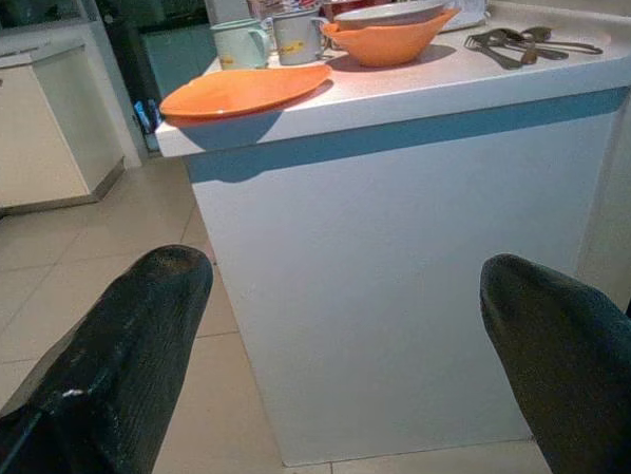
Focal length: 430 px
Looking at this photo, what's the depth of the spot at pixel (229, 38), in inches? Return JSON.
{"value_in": 26.8}

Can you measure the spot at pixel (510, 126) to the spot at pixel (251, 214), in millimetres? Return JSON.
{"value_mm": 350}

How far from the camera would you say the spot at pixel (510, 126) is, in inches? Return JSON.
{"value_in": 21.0}

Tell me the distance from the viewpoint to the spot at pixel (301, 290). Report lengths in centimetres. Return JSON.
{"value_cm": 66.0}

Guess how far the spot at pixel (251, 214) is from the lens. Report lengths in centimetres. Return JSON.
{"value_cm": 58.3}

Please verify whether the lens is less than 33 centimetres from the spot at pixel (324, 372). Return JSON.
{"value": false}

